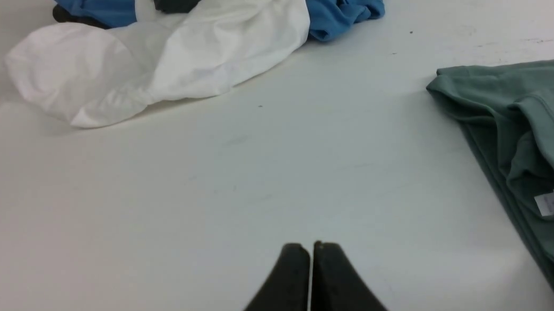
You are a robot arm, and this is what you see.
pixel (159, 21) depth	51 centimetres
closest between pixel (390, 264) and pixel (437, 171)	pixel (390, 264)
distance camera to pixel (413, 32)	48 centimetres
